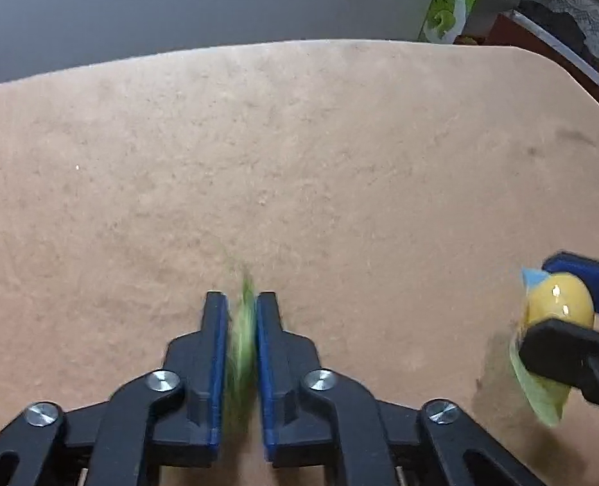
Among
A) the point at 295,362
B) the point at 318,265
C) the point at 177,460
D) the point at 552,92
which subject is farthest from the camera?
the point at 552,92

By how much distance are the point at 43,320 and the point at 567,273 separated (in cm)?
17.8

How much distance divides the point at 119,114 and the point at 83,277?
0.089m

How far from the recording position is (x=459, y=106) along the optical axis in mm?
245

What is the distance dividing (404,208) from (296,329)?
79 mm

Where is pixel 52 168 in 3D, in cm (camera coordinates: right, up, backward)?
(-10.4, 3.0, -14.3)

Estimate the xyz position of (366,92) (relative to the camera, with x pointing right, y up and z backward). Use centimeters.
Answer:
(4.2, 8.9, -22.4)

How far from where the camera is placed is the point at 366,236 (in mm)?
163

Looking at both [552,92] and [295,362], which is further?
[552,92]

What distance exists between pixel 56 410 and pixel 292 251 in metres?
0.102

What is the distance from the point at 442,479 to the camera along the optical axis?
0.060 metres

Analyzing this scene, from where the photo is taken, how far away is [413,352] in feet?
0.453

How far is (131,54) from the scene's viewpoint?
566mm

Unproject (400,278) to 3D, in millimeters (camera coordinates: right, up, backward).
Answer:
(40, -15, -155)

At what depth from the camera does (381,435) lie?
6.8cm

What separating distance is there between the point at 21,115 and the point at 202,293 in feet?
0.437

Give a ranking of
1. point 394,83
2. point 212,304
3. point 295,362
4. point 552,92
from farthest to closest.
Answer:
point 552,92
point 394,83
point 212,304
point 295,362

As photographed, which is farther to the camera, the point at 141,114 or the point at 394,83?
the point at 394,83

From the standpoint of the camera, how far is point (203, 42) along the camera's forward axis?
615mm

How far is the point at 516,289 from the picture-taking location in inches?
6.56

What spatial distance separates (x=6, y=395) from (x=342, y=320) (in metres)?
0.117

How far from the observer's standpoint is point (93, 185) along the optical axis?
0.144 meters
